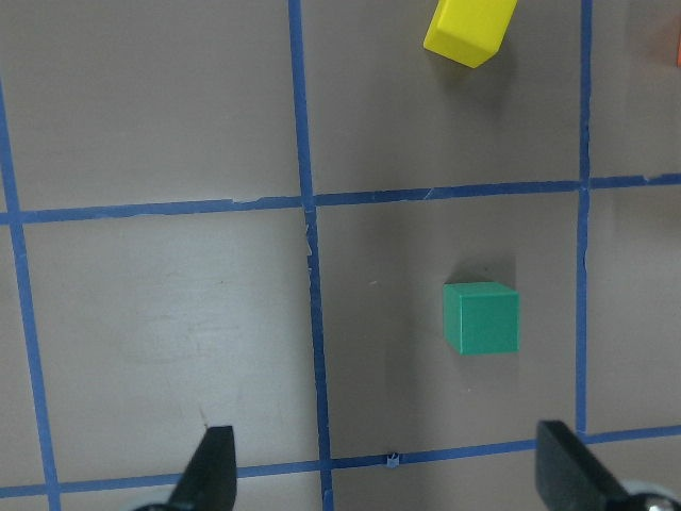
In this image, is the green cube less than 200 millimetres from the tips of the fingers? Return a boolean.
False
